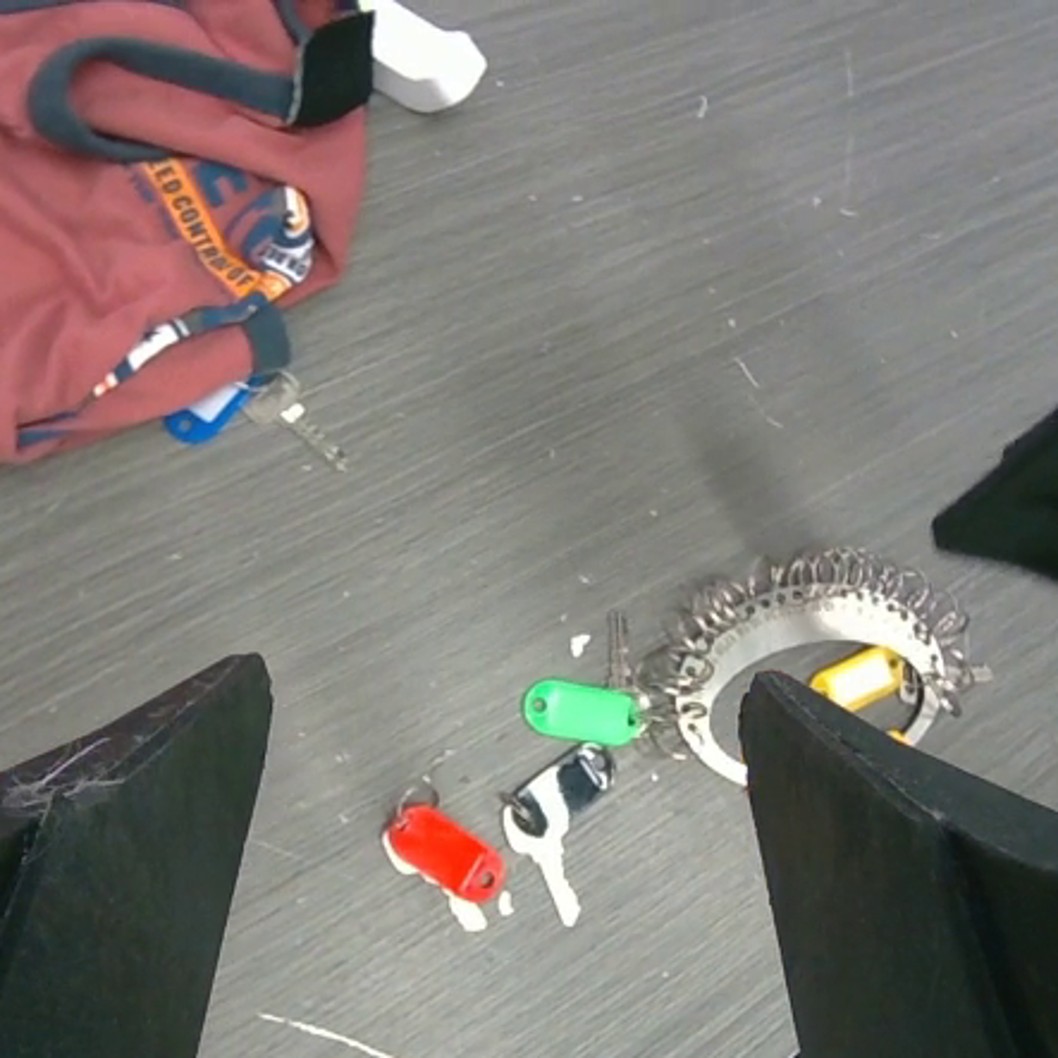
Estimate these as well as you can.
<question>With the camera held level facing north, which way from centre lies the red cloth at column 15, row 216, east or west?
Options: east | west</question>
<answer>west</answer>
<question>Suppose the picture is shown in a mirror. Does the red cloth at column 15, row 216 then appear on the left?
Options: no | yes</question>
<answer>no</answer>
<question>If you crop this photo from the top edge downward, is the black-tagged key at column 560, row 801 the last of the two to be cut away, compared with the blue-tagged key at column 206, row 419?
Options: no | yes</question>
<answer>yes</answer>
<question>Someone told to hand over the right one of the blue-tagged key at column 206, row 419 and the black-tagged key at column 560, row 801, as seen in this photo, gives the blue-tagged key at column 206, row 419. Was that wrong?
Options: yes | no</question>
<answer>yes</answer>
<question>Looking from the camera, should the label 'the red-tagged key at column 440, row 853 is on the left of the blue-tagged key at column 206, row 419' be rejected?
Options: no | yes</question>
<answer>yes</answer>
